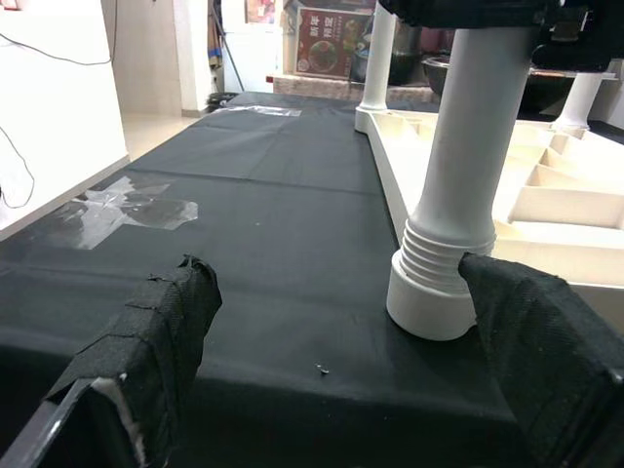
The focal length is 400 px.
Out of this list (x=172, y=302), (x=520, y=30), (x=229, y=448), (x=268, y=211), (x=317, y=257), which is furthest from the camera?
(x=268, y=211)

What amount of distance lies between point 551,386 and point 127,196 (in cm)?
39.3

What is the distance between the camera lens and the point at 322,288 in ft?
0.89

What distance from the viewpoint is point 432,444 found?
0.617 ft

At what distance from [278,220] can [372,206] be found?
0.10 m

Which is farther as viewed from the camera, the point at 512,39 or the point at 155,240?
the point at 155,240

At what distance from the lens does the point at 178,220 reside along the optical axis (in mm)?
346

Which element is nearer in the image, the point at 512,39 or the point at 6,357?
the point at 512,39

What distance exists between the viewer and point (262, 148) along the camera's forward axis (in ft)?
1.79

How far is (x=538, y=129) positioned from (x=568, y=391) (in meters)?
0.68

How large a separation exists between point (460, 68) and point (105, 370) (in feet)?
0.60

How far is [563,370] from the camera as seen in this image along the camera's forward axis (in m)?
0.07

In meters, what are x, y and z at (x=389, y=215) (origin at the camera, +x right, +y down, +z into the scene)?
(0.069, -0.020, 0.388)

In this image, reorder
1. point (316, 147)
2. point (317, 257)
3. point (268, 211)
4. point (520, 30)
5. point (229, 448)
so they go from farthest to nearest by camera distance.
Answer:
point (316, 147)
point (268, 211)
point (317, 257)
point (229, 448)
point (520, 30)

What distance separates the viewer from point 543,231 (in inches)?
14.82

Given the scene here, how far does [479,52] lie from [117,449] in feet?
0.62

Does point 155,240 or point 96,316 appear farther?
point 155,240

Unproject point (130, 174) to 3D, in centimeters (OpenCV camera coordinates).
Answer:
(-20.7, -6.9, 43.7)

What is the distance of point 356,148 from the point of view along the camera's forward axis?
1.889 feet

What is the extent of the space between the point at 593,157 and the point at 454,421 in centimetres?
46.5

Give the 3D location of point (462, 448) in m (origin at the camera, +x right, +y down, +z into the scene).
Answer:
(0.068, 0.100, 0.187)

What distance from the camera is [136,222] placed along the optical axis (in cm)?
33.9

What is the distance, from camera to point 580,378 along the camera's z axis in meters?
0.06
